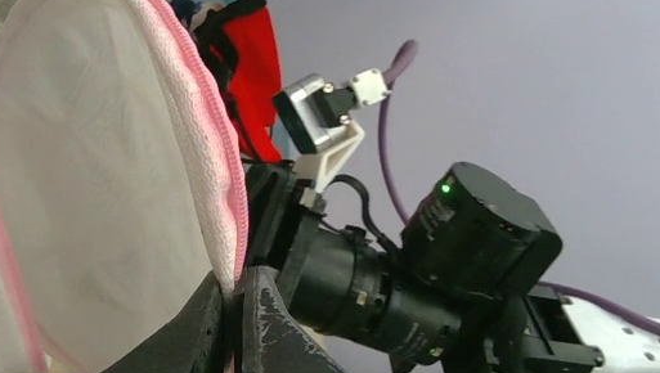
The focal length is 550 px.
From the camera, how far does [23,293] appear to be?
17.0cm

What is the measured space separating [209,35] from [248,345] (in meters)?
0.448

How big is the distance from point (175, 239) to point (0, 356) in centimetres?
7.9

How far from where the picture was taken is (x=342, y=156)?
0.304 metres

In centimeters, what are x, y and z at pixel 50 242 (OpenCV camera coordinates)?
(-8.8, 1.8, 16.5)

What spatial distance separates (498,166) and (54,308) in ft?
2.232

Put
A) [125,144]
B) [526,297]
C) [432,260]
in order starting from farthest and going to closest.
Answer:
[526,297] → [432,260] → [125,144]

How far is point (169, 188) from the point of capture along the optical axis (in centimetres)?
14.4

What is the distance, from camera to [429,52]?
795 millimetres

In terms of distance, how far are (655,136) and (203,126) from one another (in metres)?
0.755

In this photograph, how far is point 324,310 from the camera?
0.965 ft

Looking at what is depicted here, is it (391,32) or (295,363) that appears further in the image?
(391,32)

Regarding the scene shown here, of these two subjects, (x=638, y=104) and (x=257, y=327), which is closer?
(x=257, y=327)

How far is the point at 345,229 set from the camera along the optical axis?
325mm

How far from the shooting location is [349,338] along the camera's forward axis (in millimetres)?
311

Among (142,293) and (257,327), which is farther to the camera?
(142,293)

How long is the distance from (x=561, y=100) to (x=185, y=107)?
2.384ft

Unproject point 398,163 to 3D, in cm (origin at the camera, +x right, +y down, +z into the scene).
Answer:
(9.4, -3.2, 79.8)

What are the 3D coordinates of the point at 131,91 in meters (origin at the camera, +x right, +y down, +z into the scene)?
(-0.052, -0.025, 0.140)

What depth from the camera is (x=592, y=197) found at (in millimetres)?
748

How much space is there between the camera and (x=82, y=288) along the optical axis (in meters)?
0.165

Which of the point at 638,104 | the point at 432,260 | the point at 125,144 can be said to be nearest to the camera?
the point at 125,144

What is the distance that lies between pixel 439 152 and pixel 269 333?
0.712m
